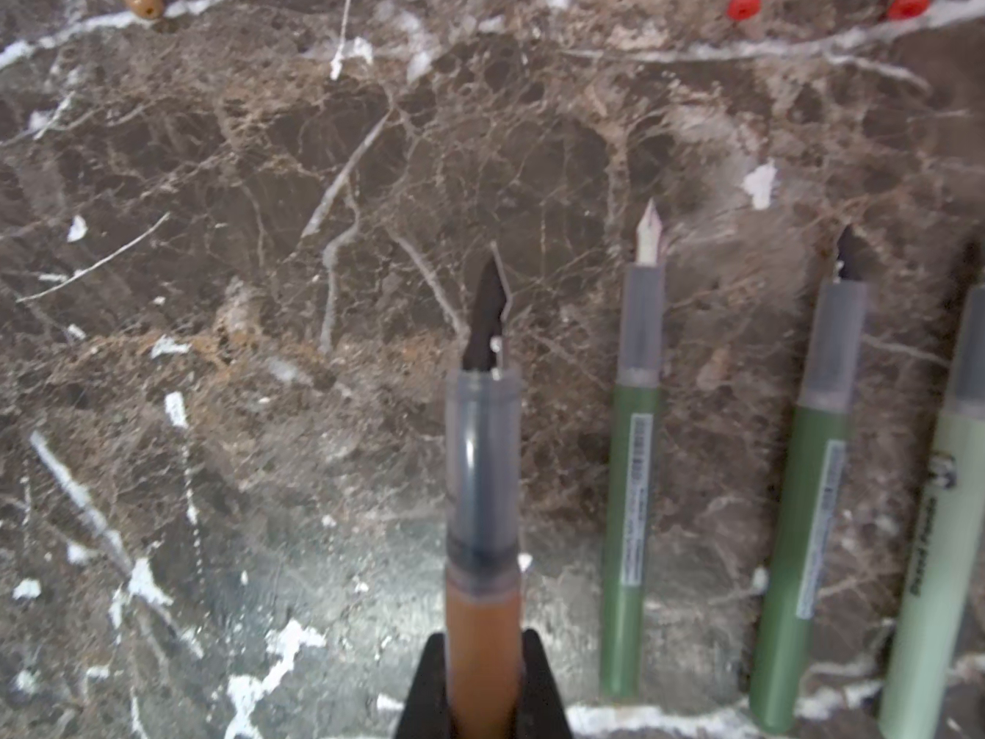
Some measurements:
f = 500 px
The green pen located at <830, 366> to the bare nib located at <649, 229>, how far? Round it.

6 centimetres

